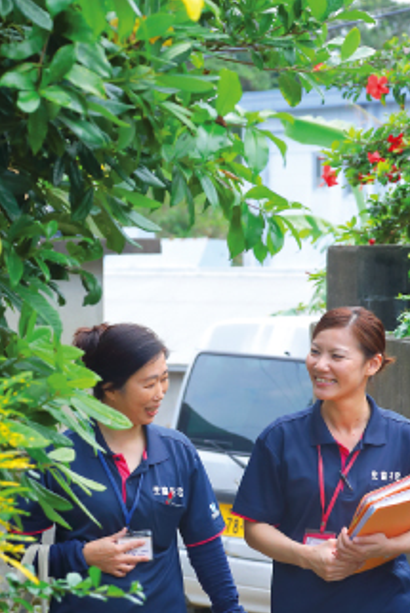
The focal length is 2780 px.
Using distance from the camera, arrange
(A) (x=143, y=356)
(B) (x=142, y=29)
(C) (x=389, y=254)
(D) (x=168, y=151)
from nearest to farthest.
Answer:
(B) (x=142, y=29) → (D) (x=168, y=151) → (A) (x=143, y=356) → (C) (x=389, y=254)

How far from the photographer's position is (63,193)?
552 cm

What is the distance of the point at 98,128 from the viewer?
441 centimetres

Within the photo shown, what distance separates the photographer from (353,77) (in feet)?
17.6

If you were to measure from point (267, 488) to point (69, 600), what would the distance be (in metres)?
0.79

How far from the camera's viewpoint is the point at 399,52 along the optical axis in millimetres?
16431

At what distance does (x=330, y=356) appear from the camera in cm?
853

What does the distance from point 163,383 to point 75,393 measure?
11.8 ft

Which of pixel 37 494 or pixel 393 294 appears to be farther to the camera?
pixel 393 294

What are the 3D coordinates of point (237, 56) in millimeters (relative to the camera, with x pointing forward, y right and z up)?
(5561, 65, 498)

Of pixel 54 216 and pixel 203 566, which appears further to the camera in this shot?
pixel 203 566

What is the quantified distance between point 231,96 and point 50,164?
672 mm

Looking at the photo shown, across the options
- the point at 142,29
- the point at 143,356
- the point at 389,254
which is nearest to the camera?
the point at 142,29

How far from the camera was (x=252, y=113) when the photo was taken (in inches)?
200

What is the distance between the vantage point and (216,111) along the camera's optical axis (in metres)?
4.79

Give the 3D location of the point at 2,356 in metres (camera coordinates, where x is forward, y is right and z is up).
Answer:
(5.12, -0.37, -0.09)

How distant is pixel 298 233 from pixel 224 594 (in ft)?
12.6

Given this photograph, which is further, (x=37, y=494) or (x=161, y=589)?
(x=161, y=589)

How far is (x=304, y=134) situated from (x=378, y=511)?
3.22 m

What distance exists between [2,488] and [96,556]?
3.21 metres

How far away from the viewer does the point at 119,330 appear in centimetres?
851

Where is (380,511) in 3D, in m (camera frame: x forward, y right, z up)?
(7.79, 0.49, -0.57)

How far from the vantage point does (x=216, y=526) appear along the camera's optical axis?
894cm
